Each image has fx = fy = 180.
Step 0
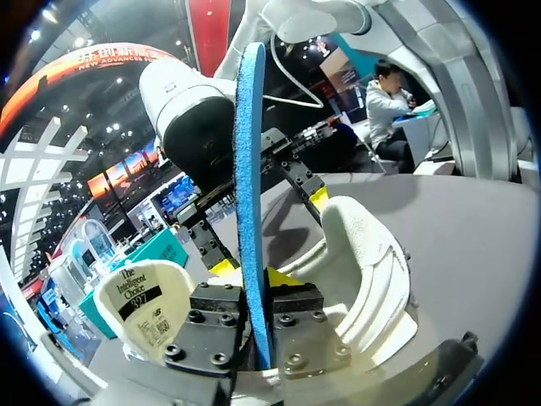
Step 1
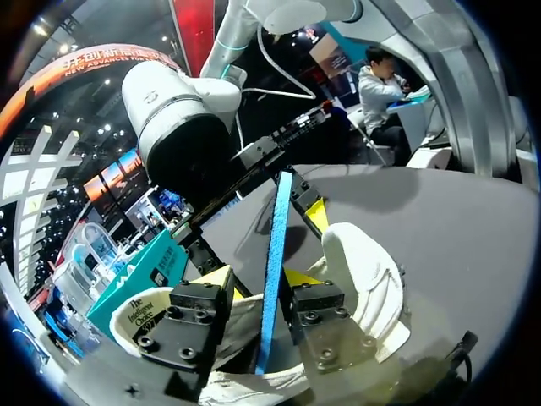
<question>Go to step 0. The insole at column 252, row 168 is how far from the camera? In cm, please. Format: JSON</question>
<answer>{"estimate_cm": 7}</answer>
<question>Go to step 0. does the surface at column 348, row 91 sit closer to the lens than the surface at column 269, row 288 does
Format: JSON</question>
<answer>{"estimate": false}</answer>
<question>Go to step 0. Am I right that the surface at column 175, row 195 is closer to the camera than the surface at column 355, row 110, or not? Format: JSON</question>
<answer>{"estimate": false}</answer>
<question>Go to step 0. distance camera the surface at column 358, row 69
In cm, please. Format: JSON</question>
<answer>{"estimate_cm": 143}</answer>
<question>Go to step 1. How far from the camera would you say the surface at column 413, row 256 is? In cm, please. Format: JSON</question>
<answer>{"estimate_cm": 15}</answer>
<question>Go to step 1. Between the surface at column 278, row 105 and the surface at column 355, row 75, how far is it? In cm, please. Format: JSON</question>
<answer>{"estimate_cm": 124}</answer>
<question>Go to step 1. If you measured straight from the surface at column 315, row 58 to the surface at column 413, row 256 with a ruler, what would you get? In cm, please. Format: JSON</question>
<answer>{"estimate_cm": 467}</answer>
